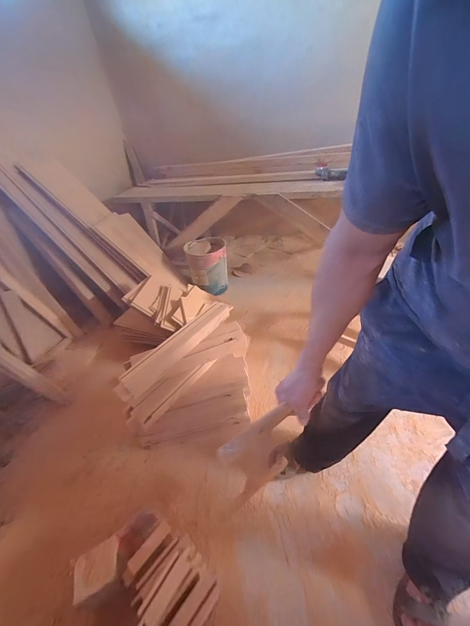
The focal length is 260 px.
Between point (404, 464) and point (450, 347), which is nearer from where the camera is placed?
point (450, 347)

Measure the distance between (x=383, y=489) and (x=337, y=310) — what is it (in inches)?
34.14

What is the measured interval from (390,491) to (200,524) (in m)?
0.659

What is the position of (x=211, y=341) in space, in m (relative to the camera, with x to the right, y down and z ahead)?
(-0.090, 0.108, 0.986)

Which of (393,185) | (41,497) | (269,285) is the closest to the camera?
(393,185)

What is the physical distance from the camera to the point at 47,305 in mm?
1504

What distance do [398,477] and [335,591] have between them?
41.6 cm

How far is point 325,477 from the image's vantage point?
948mm

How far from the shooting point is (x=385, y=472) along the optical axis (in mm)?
952

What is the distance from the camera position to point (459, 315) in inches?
14.77

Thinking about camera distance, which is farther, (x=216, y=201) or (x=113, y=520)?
(x=216, y=201)

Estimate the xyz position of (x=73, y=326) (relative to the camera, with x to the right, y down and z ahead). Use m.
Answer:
(-0.996, 0.083, 1.599)

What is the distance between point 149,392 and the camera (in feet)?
2.920

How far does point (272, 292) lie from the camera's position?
1.935 metres

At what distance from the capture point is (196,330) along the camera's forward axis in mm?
1000

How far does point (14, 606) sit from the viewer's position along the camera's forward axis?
2.449 feet

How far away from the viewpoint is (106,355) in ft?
4.942

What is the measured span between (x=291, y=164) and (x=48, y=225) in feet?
4.968

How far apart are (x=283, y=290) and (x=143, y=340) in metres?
1.041

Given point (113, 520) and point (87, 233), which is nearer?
point (113, 520)

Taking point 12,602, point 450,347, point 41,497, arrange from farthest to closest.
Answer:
point 41,497, point 12,602, point 450,347

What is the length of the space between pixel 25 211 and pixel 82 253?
1.050 ft

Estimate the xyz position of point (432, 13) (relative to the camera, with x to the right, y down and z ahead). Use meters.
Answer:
(0.104, -0.157, 0.137)
